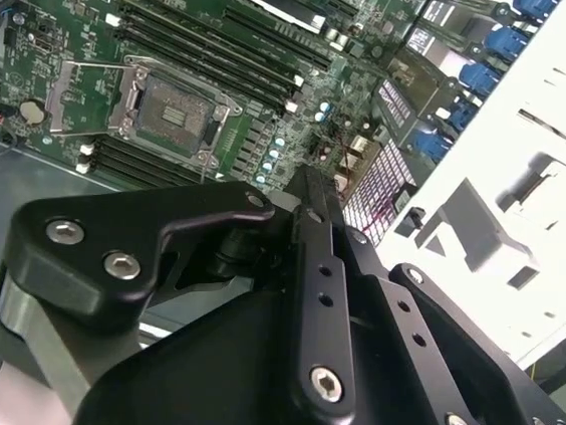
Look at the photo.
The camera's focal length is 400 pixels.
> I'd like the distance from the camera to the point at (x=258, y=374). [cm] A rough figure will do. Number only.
7
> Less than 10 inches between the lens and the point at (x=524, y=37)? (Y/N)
Y
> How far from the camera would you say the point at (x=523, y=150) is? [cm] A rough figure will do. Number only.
36
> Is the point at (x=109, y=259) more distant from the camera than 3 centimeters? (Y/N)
Y
